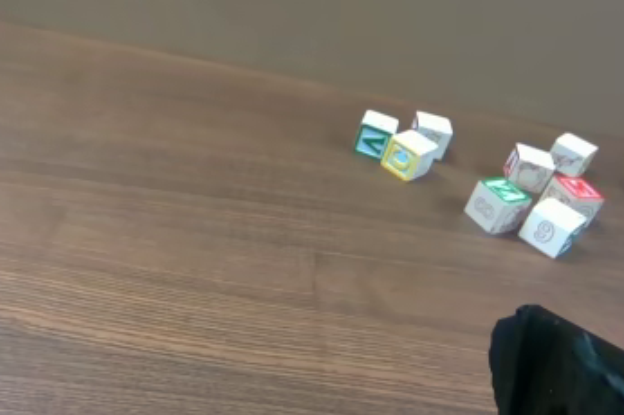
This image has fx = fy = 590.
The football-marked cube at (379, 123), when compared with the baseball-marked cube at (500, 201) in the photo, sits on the left.
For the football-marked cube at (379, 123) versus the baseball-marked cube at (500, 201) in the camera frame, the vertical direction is up.
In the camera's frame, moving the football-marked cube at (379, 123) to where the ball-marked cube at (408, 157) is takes 1in to the right, 1in down and 1in back.
